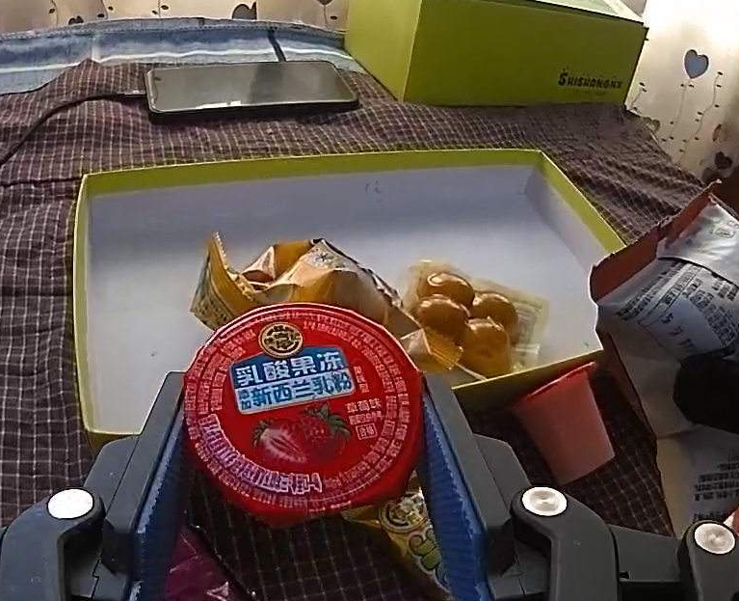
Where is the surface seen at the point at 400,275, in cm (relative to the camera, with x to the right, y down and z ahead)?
(1.6, -1.3, 31.2)

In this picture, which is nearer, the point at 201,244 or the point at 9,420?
the point at 9,420

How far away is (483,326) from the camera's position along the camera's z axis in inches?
10.55

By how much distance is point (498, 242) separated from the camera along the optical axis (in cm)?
35.0

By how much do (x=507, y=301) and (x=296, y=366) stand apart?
18.6 centimetres

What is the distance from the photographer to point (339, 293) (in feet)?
0.692

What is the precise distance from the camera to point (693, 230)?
155mm

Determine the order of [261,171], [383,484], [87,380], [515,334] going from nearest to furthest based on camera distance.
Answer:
1. [383,484]
2. [87,380]
3. [515,334]
4. [261,171]

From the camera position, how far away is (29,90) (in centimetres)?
39.2

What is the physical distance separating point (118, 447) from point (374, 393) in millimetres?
49

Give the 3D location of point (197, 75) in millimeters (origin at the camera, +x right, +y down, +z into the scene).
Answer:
(-135, -178, 433)

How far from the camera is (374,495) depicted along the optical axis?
10.2 cm

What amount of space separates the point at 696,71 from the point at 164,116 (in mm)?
856

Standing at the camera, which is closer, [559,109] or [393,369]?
[393,369]

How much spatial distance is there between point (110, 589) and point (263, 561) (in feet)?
0.451

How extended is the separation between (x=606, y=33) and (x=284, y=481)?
0.546m

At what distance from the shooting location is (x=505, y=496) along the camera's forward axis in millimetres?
86

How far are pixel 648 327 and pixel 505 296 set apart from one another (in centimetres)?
15.0

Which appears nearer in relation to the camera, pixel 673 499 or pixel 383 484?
pixel 383 484

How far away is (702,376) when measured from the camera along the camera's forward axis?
0.454ft

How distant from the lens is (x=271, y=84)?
43.6 cm

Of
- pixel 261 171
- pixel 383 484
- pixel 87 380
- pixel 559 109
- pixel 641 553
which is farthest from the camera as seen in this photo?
pixel 559 109

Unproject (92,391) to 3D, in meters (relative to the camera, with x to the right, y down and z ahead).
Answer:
(-0.109, 0.038, 0.216)
